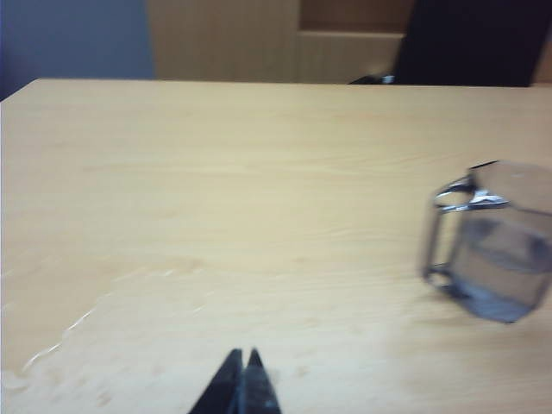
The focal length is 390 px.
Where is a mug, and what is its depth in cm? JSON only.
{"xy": [496, 250], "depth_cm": 26.4}
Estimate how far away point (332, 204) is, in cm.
43.2
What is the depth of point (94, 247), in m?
0.349
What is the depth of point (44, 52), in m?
1.686
